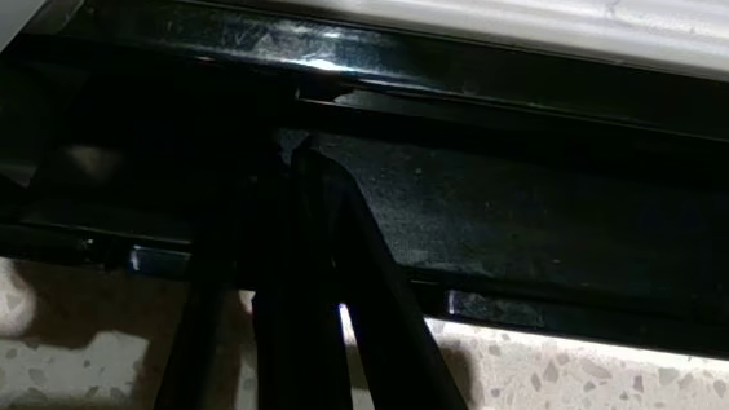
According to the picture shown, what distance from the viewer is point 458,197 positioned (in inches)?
6.17

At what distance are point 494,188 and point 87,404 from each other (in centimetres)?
8.6

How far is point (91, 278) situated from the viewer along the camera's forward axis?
155 mm

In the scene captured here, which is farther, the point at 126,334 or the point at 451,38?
the point at 126,334

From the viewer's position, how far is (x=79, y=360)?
0.154 metres

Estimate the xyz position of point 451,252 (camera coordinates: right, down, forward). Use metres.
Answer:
(0.015, 0.009, 0.156)

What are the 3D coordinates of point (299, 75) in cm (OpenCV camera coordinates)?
(-0.8, -1.6, 10.3)

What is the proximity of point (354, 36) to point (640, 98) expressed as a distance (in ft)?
0.116

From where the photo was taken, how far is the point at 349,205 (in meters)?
0.119

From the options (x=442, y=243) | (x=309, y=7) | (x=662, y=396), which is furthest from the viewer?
(x=662, y=396)

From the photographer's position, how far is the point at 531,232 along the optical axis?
0.520 feet

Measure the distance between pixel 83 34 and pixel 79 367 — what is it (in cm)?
8.0

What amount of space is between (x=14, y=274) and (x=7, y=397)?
2.4cm

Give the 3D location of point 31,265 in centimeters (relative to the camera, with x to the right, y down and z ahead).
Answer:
(-6.4, 1.2, 15.2)

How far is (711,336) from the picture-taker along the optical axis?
11.8cm

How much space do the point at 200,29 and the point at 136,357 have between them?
0.080 m

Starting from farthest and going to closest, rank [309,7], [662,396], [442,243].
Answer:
[662,396], [442,243], [309,7]

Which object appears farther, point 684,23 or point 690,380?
point 690,380

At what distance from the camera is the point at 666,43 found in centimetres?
11.0

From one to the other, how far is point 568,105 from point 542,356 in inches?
3.07

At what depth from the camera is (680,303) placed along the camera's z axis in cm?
16.2

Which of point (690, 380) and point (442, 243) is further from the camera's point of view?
point (690, 380)

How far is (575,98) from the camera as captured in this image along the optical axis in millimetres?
107
